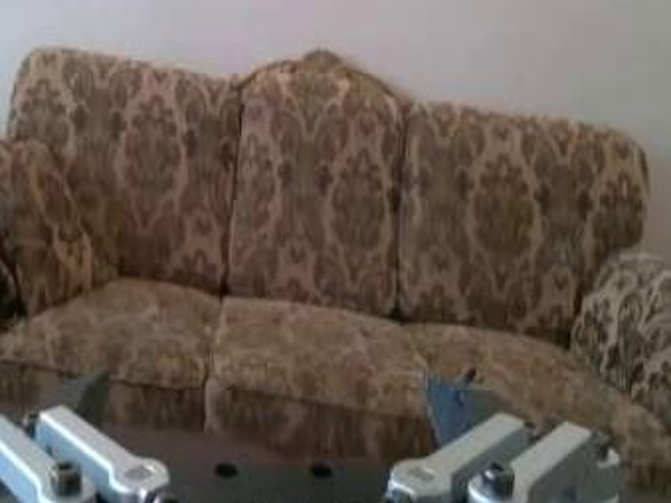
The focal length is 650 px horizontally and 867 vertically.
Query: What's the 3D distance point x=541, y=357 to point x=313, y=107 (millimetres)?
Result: 873 millimetres
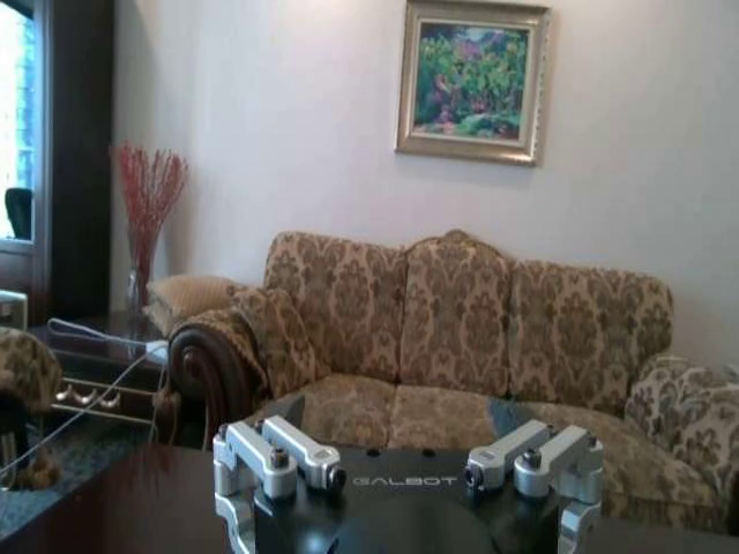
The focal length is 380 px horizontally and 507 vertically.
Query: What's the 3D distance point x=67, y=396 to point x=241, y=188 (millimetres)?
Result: 1208 millimetres
